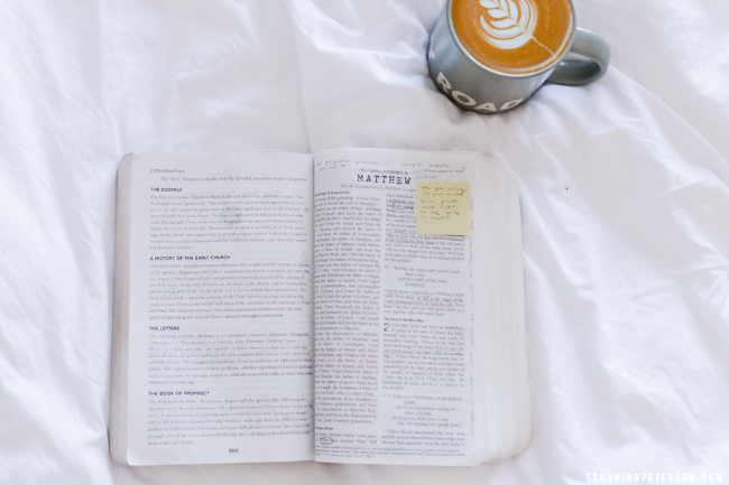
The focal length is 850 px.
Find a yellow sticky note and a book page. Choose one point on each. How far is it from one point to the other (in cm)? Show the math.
Yellow sticky note: pixel (443, 207), depth ≈ 59.9 cm
Book page: pixel (393, 311), depth ≈ 58.6 cm
Difference in the image plane ≈ 8.1 cm
Depth difference = 59.9 - 58.6 = 1.3 cm
Straight-line distance = sqrt(difference in the image plane^2 + depth difference^2) = sqrt(8.1^2 + 1.3^2) = 8.2 cm
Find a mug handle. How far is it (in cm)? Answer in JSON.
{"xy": [583, 66], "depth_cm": 61.4}
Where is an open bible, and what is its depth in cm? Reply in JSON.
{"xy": [319, 310], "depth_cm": 58.2}
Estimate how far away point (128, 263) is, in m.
0.58
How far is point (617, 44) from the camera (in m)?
0.63
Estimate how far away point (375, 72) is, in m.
0.60
